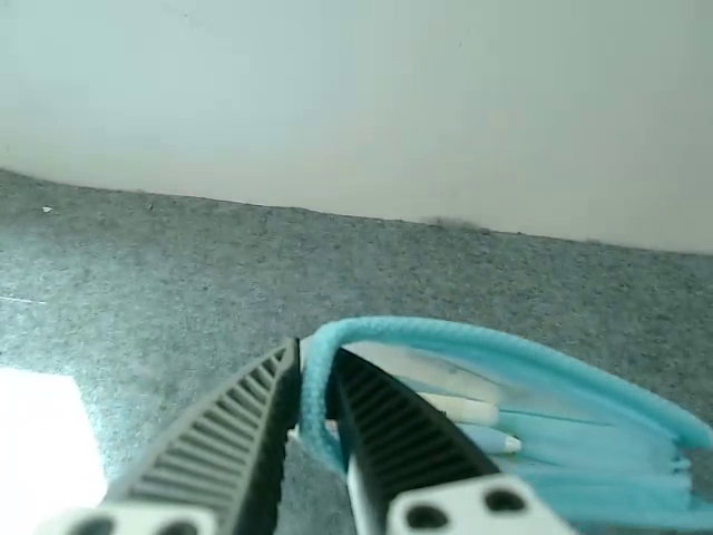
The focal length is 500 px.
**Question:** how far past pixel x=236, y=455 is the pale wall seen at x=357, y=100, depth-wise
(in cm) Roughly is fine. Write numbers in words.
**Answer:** thirty-six centimetres

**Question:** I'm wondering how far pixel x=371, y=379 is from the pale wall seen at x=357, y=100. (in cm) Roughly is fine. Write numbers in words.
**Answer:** thirty-eight centimetres

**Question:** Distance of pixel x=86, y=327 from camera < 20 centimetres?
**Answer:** no

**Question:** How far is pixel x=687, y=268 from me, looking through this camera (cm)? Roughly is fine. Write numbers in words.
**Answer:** forty-five centimetres

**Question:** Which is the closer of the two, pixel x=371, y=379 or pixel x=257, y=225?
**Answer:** pixel x=371, y=379

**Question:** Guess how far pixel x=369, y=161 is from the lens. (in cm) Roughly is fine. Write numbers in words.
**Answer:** forty-nine centimetres

